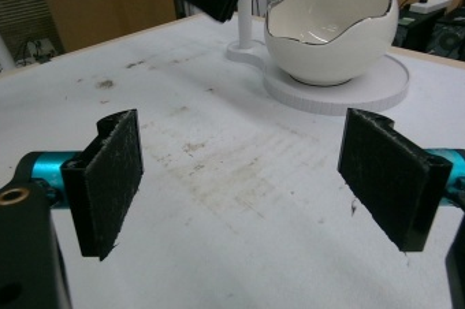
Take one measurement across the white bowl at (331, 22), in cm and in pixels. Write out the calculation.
Physical size ≈ 12.5 cm
Opposite edges: (264, 33), (394, 33)
Apparent size = 394 − 264 = 130 px
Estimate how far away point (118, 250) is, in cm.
20.3
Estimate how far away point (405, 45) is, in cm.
137.1
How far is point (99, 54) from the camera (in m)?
0.528
